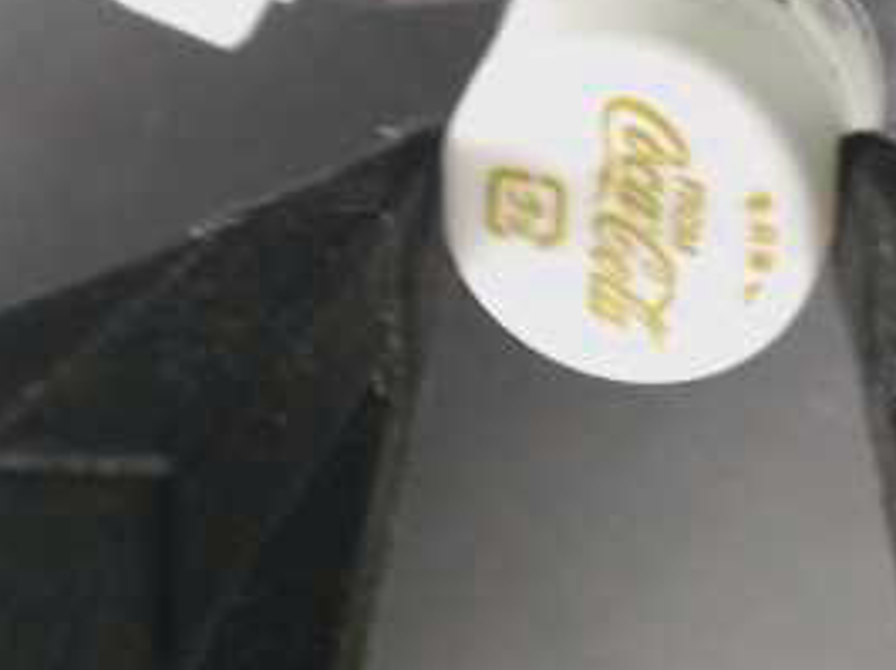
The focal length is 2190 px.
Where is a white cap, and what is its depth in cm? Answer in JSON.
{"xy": [661, 99], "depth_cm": 15.6}
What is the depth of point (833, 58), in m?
0.166
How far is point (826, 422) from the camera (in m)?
0.406
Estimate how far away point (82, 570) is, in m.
0.080
